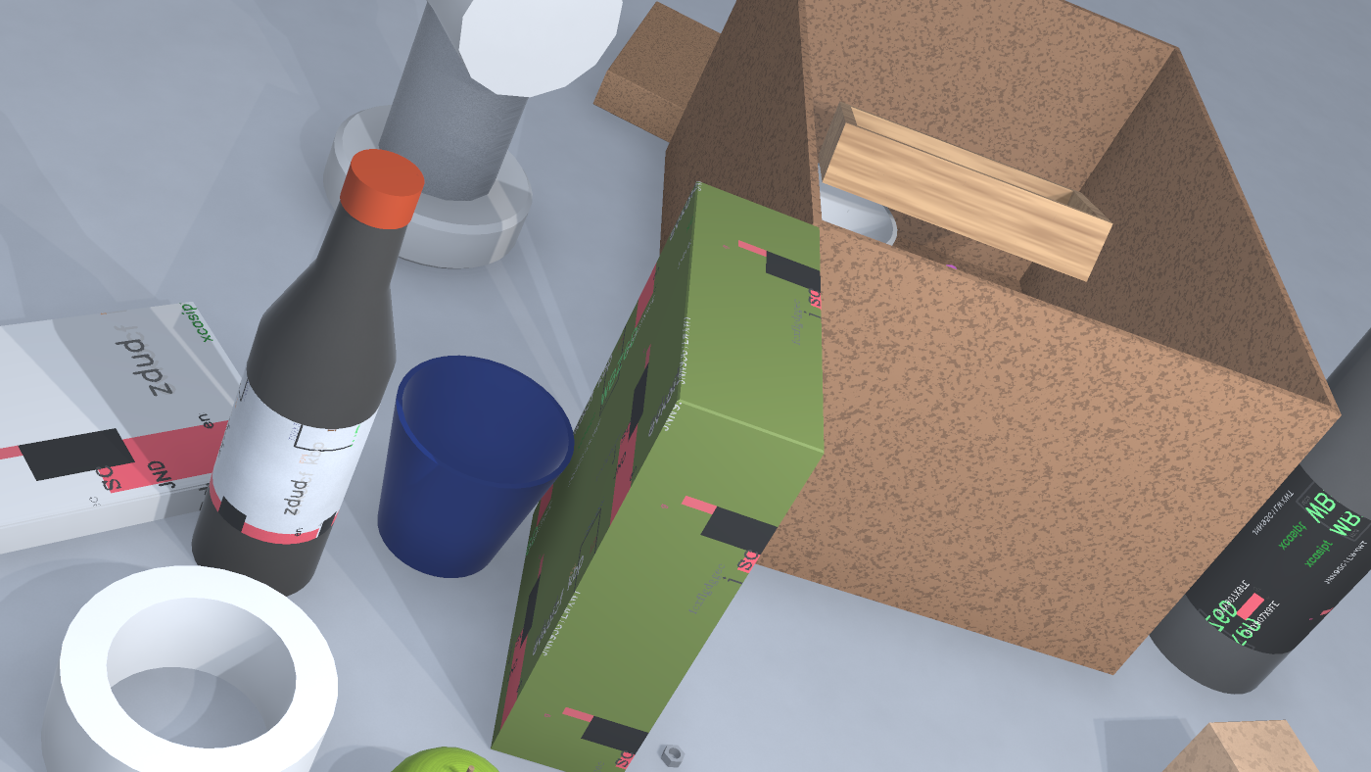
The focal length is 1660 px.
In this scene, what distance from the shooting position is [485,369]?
0.839 metres

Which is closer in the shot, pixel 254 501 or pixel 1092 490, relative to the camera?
pixel 254 501

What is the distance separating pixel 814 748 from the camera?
0.846 meters

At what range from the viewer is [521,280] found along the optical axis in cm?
104.0

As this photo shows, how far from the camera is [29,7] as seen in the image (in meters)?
1.047

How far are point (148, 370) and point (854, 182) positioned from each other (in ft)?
1.385

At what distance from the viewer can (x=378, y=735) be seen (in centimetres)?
74.8

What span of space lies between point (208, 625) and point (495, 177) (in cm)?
40.0

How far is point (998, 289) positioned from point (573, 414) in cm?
27.5

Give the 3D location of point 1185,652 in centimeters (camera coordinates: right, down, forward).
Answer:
(30.3, 16.2, 100.7)

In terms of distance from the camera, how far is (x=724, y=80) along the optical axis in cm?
110.1

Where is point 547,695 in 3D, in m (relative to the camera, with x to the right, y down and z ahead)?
(-0.061, 0.138, 0.740)

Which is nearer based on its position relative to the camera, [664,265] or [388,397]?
[664,265]

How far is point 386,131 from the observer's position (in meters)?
1.011

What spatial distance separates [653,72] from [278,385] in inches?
24.08

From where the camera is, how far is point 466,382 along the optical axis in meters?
0.841

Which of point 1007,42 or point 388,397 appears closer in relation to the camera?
point 388,397
